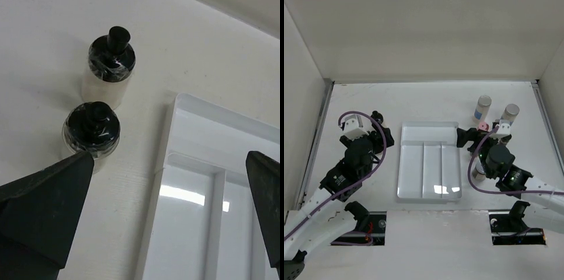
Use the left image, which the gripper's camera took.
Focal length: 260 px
Forward distance along the gripper's pointing direction, fingertips to the black-capped bottles @ 108,64? Reply in plain English. Approx. 176 millimetres.
Work out how far left or right the black-capped bottles @ 108,64 is from the claw. Reply in plain English. That's 77 millimetres to the left.
